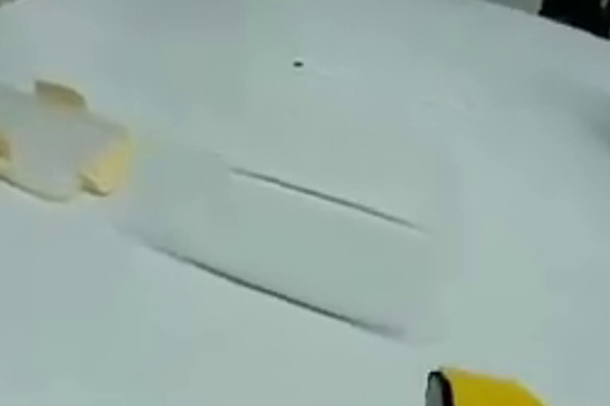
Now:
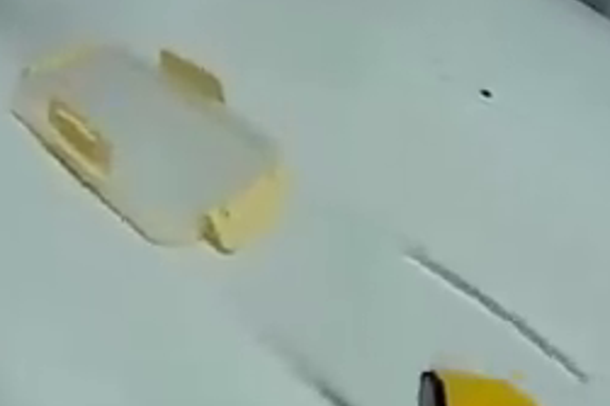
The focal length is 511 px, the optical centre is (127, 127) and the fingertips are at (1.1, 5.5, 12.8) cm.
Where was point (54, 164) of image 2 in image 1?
out of view
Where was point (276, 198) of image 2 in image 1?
[133, 157]
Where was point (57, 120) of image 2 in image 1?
out of view
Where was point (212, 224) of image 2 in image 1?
[90, 180]
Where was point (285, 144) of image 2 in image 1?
[133, 127]
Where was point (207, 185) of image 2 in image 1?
[81, 158]
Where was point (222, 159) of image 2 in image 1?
[89, 141]
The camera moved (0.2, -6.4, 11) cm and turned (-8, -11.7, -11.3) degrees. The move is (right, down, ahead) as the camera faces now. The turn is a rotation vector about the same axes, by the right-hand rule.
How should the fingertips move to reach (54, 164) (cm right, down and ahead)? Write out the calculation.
Match in image 1: out of view, so can't triangulate
Depth ≈ 31.5 cm
Right of the camera = (x - centre x) · depth / focal length = (54 - 127) · 31.5 / 511 = -4.5 cm
Down from the camera = (y - centre y) · depth / focal length = (164 - 127) · 31.5 / 511 = 2.3 cm
Offset = (right, down, depth) - fingertips = (-4.5, 2.3, 31.5) - (1.1, 5.5, 12.8) = (-5.6, -3.2, 18.7) cm
Between the fingers? no
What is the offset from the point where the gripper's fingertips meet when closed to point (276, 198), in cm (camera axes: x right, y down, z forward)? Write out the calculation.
Match in image 1: (133, 157)
Lens distortion: small
Corrected for the turn = (133, 157) rotated by (8, 11.7, 11.3) degrees = (240, 97)
Disparity in y = 97 - 198 = -101 px
Pixels from centre = 97 - 127 = -30 px
Depth = (focal length · move down - pixels from centre · move ahead) / disparity = (511 · (-6.4) - (-30) · 11) / (-101) = (-3270.4 - (-330)) / (-101) = -2940.4 / (-101) = 29.1 cm
Right of the camera ≈ 8.8 cm
Down from the camera ≈ 4.2 cm
Offset = (right, down, depth) - fingertips = (8.8, 4.2, 29.1) - (1.1, 5.5, 12.8) = (7.7, -1.3, 16.3) cm
Between the fingers? no
